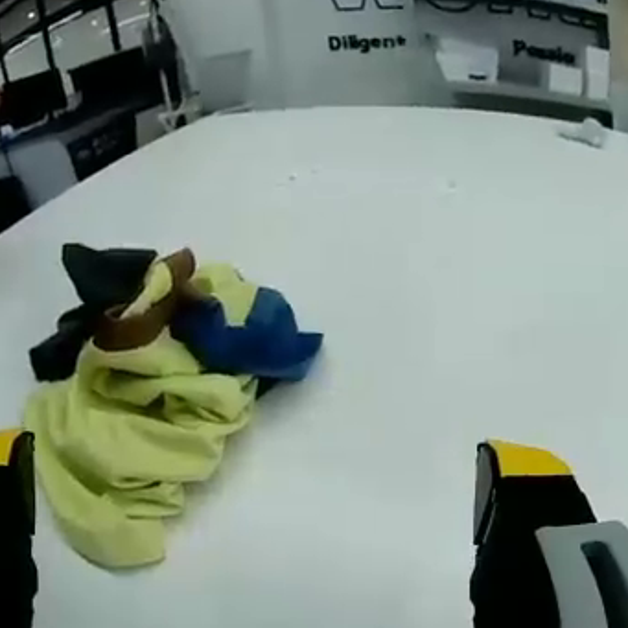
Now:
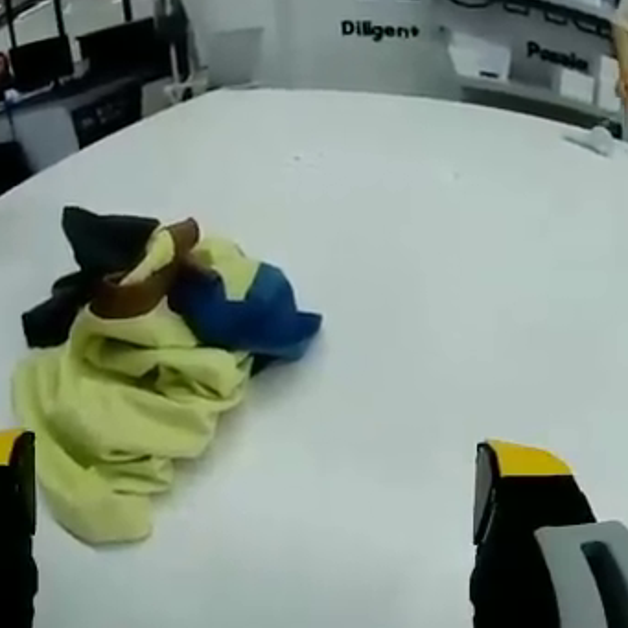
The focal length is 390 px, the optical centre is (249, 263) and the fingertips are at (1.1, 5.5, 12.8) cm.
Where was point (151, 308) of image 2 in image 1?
[153, 338]
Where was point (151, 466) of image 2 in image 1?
[162, 492]
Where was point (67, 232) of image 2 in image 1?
[67, 268]
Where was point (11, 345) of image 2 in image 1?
[20, 378]
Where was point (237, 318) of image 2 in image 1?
[238, 342]
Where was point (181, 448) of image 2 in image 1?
[190, 472]
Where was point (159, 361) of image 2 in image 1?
[164, 390]
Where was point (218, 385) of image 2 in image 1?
[223, 409]
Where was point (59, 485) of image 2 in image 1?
[74, 513]
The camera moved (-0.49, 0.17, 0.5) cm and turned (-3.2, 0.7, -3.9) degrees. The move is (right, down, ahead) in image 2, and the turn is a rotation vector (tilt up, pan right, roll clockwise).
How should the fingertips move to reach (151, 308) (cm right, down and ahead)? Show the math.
Match in image 1: (153, 338)
Lens distortion: small
Corrected for the turn = (153, 338) rotated by (3.2, -0.7, 3.9) degrees = (145, 309)
Shift in x = 145 - 151 = -6 px, too small to triangulate
Depth ~ 19.7 cm
Right of the camera = (x - centre x) * depth / focal length = (151 - 249) * 19.7 / 390 = -5.0 cm
Down from the camera = (y - centre y) * depth / focal length = (308 - 263) * 19.7 / 390 = 2.3 cm
Offset = (right, down, depth) - fingertips = (-5.0, 2.3, 19.7) - (1.1, 5.5, 12.8) = (-6.1, -3.2, 6.9) cm
Would closing now pinch that exact spot? no
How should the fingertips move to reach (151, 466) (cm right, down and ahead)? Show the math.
Match in image 1: (162, 492)
Lens distortion: too large to triangulate
Depth ~ 16.4 cm
Right of the camera ~ -4.6 cm
Down from the camera ~ 9.7 cm
Offset = (right, down, depth) - fingertips = (-4.6, 9.7, 16.4) - (1.1, 5.5, 12.8) = (-5.7, 4.2, 3.6) cm
Would closing now pinch that exact spot? no
